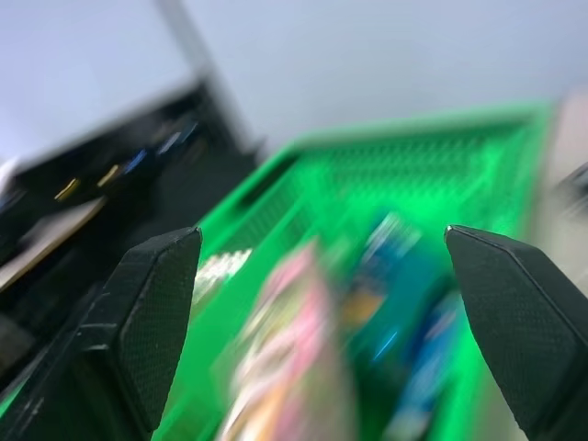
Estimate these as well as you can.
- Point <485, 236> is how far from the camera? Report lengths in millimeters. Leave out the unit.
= 83
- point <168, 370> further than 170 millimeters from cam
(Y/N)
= N
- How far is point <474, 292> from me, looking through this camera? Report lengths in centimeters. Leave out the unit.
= 8.7
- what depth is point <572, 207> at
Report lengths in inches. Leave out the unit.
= 12.7
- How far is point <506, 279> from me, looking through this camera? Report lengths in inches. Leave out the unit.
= 2.9
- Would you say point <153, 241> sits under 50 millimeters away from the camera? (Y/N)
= N
